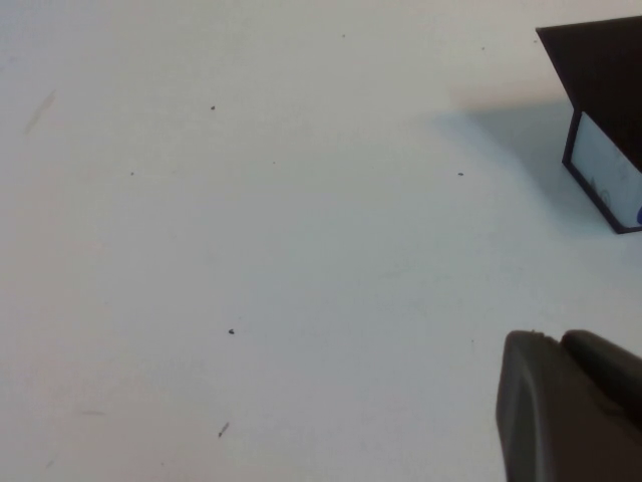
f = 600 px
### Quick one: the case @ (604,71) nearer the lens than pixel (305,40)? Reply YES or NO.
YES

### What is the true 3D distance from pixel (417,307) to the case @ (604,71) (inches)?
I get 6.7 inches.

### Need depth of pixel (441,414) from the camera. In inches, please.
It's roughly 9.9 inches from the lens.

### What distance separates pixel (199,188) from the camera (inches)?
Somewhere near 15.2 inches.

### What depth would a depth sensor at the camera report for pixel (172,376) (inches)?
11.0 inches.

